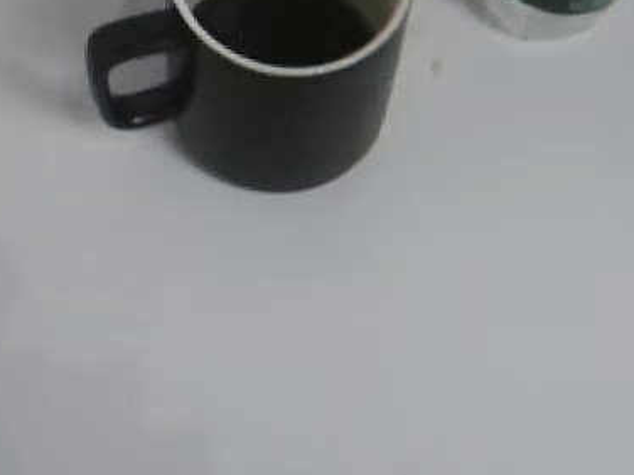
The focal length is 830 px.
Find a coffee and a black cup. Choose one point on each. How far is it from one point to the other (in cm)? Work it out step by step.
Coffee: pixel (277, 21), depth: about 30.5 cm
Black cup: pixel (274, 127), depth: about 28.6 cm
Gap in the image plane: about 4.3 cm
Depth gap = 30.5 - 28.6 = 1.9 cm
Distance = sqrt(gap in the image plane^2 + depth gap^2) = sqrt(4.3^2 + 1.9^2) = 4.7 cm
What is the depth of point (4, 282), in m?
0.32
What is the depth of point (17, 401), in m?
0.31
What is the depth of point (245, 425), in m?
0.31
